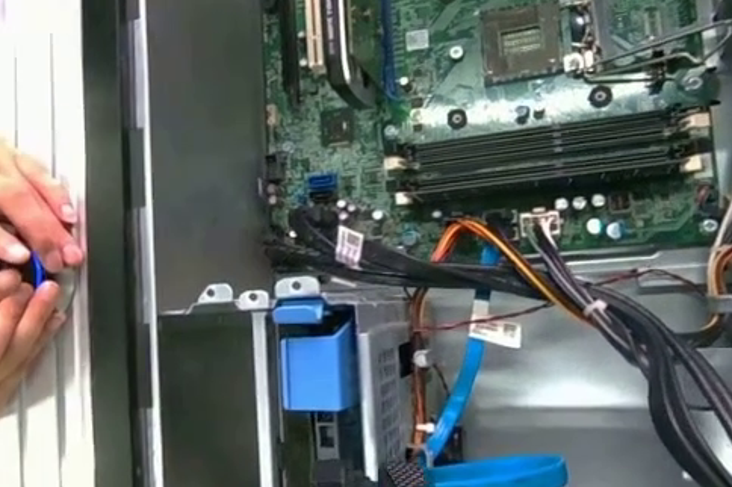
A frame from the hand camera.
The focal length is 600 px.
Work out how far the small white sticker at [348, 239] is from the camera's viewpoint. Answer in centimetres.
The depth is 28.5 cm.

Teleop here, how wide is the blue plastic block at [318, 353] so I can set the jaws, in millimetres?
27 mm or so.

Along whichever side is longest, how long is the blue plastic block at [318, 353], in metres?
Best guess, 0.040 m.

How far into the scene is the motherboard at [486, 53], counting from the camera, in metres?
Approximately 0.337 m.

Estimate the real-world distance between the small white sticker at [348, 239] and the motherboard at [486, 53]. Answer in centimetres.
That's roughly 14.3 cm.

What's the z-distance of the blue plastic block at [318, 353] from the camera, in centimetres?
About 21.5 cm from the camera.

